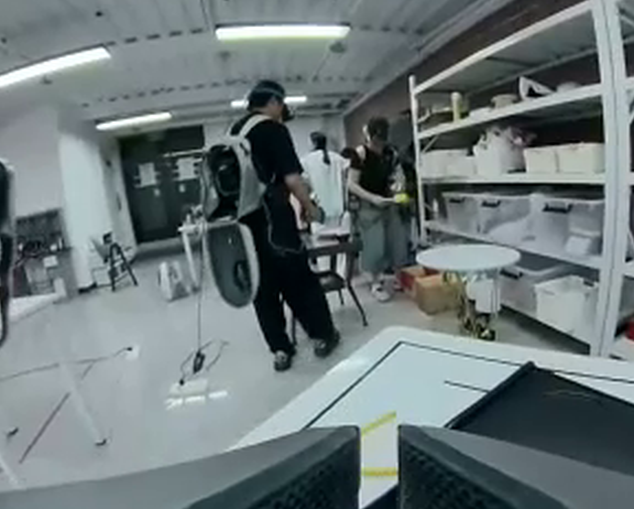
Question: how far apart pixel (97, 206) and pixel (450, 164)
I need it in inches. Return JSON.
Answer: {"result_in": 210.8}

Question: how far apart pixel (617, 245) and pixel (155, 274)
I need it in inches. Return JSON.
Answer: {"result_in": 198.7}

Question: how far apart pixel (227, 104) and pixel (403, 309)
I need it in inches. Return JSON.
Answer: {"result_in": 176.0}

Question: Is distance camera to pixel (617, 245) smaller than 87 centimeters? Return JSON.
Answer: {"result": false}

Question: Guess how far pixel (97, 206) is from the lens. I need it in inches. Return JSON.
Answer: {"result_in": 201.2}

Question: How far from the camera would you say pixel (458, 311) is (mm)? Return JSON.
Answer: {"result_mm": 2302}

